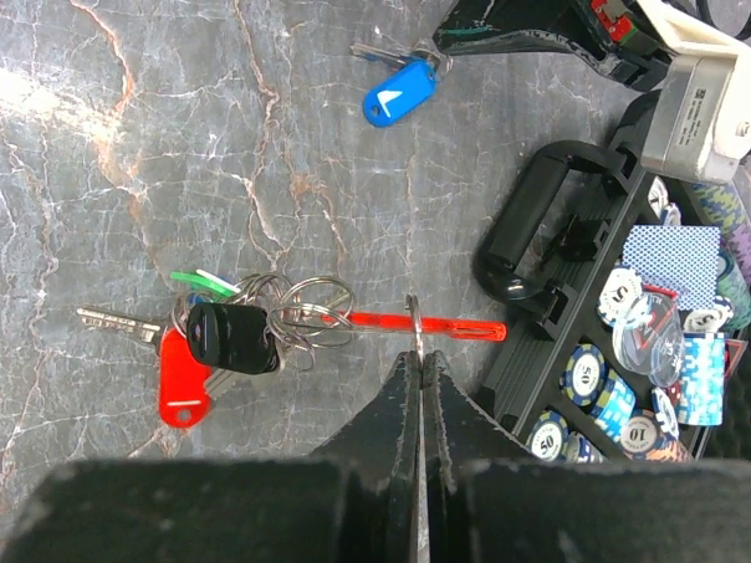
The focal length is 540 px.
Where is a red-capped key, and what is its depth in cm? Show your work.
Location: (183, 373)
Endpoints: (184, 337), (184, 428)
Span in the image = 428 − 337 = 91 px
True span ≈ 4.3 cm
Depth = focal length × true span ÷ span in the image = 540 × 4.3 ÷ 91 = 25.5 cm
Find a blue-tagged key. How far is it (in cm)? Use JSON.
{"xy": [402, 92], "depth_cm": 30.7}
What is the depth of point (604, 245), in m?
0.352
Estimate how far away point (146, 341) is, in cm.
24.3
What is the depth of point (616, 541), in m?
0.031
